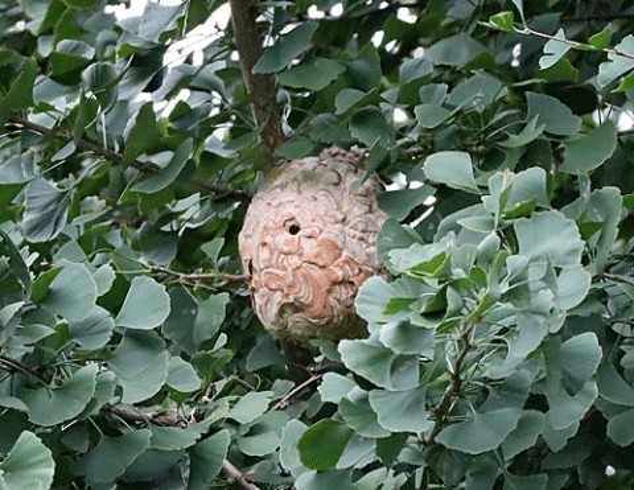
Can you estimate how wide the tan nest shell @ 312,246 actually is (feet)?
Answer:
~0.5 feet
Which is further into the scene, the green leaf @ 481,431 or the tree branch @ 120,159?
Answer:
the tree branch
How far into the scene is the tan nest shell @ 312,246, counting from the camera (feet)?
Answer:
~6.9 feet
